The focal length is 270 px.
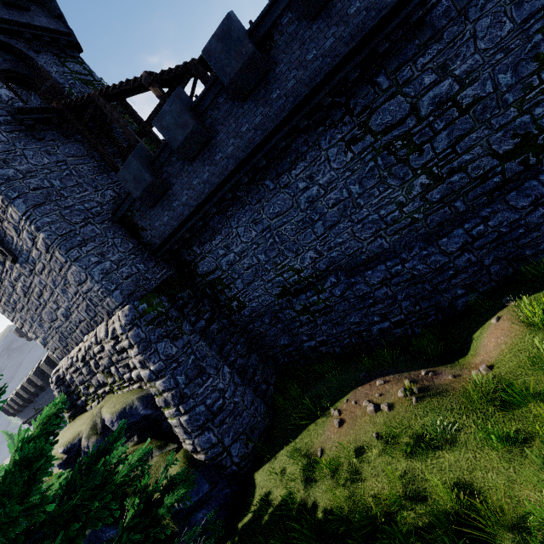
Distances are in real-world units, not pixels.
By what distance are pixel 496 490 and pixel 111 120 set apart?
18259mm

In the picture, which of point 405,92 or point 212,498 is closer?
point 405,92

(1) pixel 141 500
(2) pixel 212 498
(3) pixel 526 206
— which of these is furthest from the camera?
(2) pixel 212 498

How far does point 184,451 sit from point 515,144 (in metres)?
16.4

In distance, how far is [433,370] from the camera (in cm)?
862

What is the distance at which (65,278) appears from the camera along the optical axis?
1198 centimetres

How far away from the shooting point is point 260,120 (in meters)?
9.56

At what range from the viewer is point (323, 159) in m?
10.1

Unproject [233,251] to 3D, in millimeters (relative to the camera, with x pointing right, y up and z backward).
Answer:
(-1844, 993, -12969)

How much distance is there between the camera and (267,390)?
44.7 ft

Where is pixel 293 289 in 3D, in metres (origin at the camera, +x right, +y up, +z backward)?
(1.05, -0.84, -13.14)

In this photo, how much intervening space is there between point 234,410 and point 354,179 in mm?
10235

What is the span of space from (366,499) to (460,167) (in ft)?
33.7

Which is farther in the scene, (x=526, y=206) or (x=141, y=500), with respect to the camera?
(x=526, y=206)

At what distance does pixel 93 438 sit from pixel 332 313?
12.9 m

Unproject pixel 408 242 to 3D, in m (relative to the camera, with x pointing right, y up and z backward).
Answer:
(5.40, 1.16, -10.77)

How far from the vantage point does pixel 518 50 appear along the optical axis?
7.58 metres

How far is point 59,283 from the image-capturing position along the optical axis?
12367mm

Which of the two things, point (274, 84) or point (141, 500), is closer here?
point (141, 500)

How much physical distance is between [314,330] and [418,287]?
16.2 ft

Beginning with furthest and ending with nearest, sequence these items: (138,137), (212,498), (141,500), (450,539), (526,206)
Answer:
(138,137), (212,498), (526,206), (141,500), (450,539)

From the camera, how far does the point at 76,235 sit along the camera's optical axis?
37.8 feet

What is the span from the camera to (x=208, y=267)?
45.2 feet
